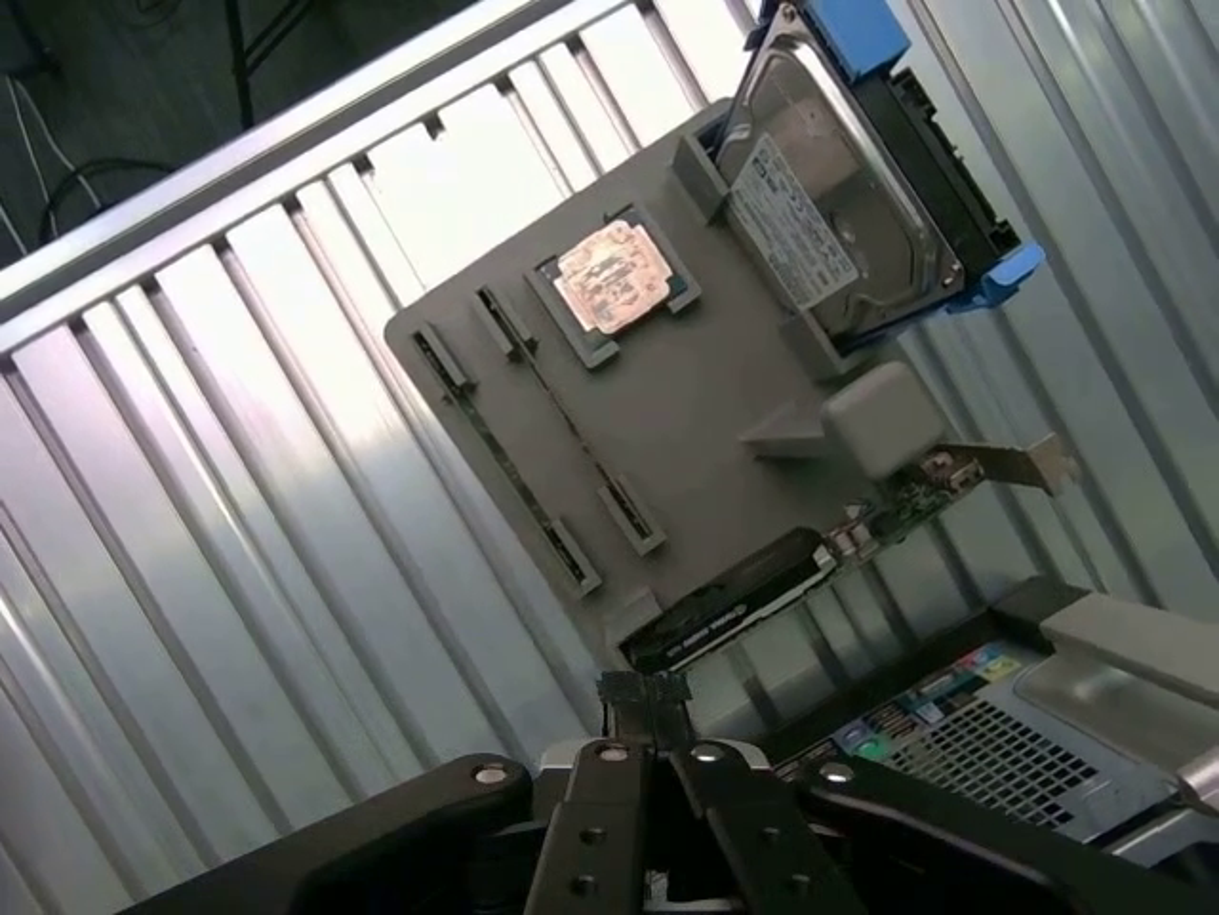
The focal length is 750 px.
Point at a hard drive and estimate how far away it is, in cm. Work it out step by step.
Position in the image: (827, 214)
Edges: (743, 82), (898, 323)
Size in the image = √((898 − 743)² + (323 − 82)²) = 287 px
True size ≈ 10.1 cm
Distance = focal length × true size / size in the image = 750 × 10.1 / 287 = 26.4 cm
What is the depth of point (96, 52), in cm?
120.1
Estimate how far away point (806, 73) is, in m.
0.22
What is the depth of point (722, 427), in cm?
36.2
